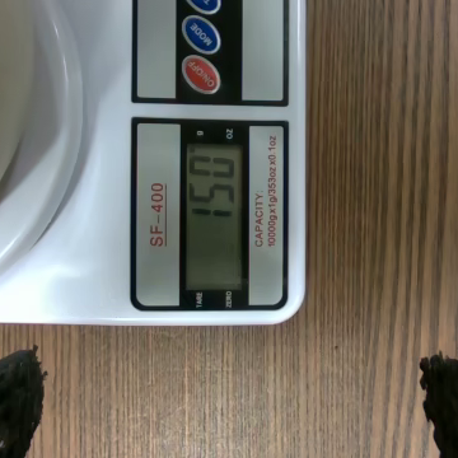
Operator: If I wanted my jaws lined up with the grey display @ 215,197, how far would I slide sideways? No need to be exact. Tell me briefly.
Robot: My estimate is 1 centimeter left.
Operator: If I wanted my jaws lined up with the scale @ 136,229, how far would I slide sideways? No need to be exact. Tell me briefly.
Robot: My estimate is 4 centimeters left.
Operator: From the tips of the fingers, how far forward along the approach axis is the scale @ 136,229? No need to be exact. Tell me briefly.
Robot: I'd say 6 centimeters.
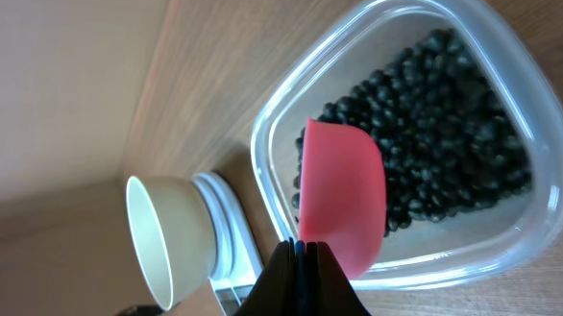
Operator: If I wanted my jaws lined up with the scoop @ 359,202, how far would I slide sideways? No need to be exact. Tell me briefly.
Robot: My estimate is 2 centimeters right.
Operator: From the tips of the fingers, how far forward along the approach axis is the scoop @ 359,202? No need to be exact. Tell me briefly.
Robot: I'd say 3 centimeters.
